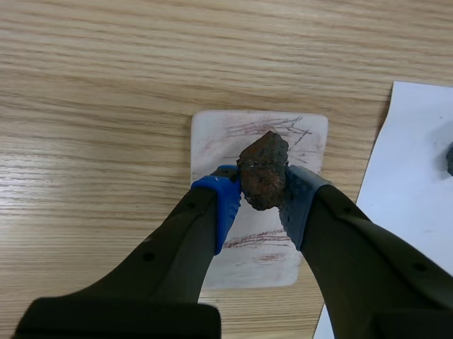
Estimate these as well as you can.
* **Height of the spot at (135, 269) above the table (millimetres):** 70
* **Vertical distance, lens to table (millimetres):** 129
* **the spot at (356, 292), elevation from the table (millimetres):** 71
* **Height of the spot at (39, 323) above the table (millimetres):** 91
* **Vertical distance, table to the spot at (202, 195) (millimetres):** 31
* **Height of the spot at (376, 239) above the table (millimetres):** 68
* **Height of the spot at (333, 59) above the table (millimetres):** 0
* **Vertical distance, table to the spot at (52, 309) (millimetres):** 89
